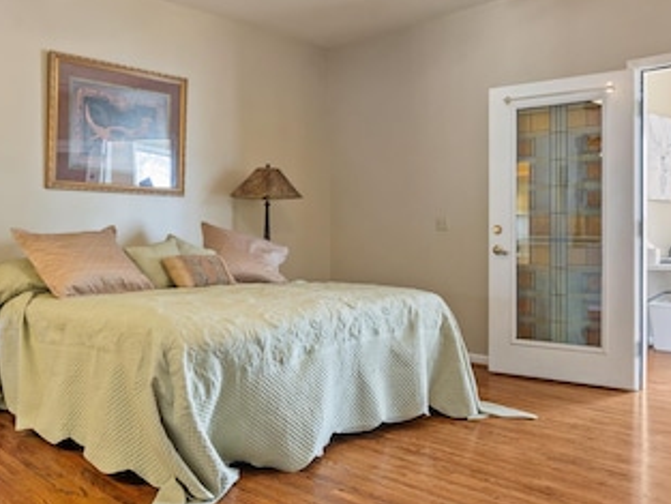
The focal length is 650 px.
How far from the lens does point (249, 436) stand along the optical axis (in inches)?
99.9

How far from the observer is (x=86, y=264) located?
10.9ft

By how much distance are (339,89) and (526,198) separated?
6.36 feet

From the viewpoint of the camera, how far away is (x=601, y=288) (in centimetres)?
437

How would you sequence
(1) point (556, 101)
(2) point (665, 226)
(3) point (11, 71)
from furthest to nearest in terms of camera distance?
(2) point (665, 226), (1) point (556, 101), (3) point (11, 71)

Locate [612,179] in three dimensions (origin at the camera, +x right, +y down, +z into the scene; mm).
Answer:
(1688, -458, 4298)

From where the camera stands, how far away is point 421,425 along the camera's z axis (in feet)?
11.0

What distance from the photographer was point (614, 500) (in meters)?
2.48

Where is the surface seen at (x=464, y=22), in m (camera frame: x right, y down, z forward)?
(0.92, -1.70, 4.92)

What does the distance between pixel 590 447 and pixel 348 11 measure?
3.35 m

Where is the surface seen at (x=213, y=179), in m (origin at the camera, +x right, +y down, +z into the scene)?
(-0.95, -0.56, 4.86)

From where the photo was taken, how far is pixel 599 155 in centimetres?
440

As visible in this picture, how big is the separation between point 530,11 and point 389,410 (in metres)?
2.98

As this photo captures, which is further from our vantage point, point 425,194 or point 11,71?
point 425,194

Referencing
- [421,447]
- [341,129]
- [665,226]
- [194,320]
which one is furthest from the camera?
[665,226]

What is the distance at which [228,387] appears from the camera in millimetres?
2478

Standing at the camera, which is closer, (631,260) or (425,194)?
(631,260)

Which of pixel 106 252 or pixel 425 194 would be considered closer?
pixel 106 252

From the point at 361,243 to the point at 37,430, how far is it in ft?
10.9

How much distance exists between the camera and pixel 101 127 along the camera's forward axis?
13.4 feet

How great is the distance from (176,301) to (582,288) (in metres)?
2.79

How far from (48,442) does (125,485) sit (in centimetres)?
66

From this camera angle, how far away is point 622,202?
426 centimetres
